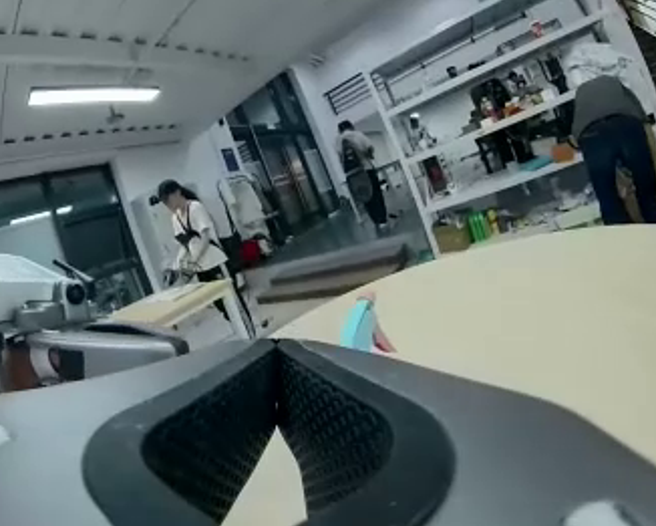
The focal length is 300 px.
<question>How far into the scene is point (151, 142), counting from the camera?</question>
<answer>3.749 m</answer>
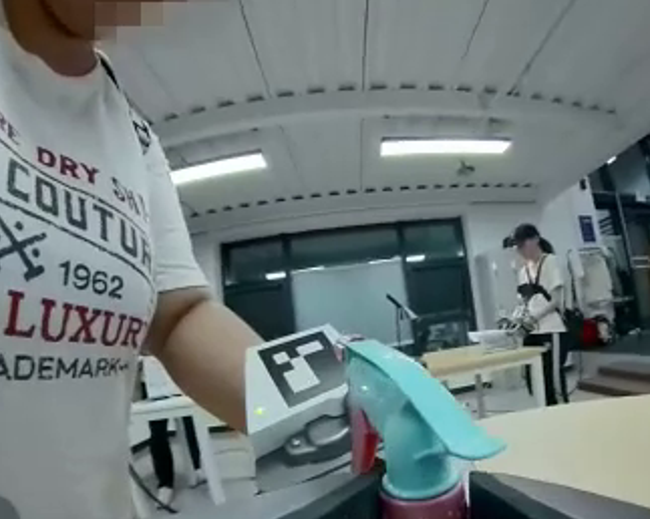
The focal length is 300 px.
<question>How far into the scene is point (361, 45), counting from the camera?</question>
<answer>1.981 m</answer>
